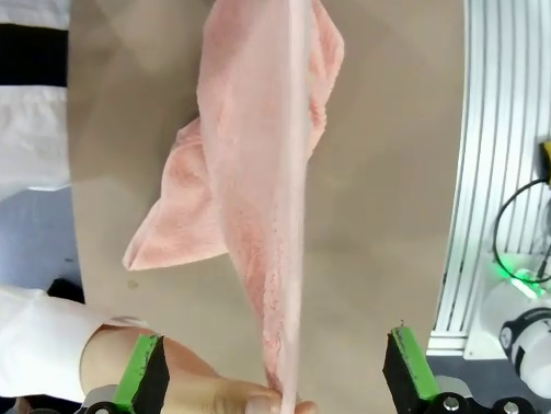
Input: Report the depth value at point (67, 157). Use a full sentence.
Output: The camera is separated from point (67, 157) by 58.5 centimeters.
Input: In this picture, how far from the camera is point (539, 344)? Use a full sentence.
Output: Looking through the camera, point (539, 344) is about 50.9 centimeters away.
Input: Quick one: depth of point (136, 263)? Use a full sentence.
Output: The scene depth at point (136, 263) is 60.9 centimeters.
Input: I want to know how far point (537, 345) is from the camera. Use a full sentence.
Output: From where the picture was taken, point (537, 345) is about 51.0 centimeters away.
Input: In three-dimensional space, how far apart are point (146, 267) and point (71, 136)? Use a full sentence.
Output: The distance of point (146, 267) from point (71, 136) is about 24.6 centimeters.
Input: How far does the camera sit from point (146, 267)? Use a full sentence.
Output: The scene depth at point (146, 267) is 60.8 centimeters.
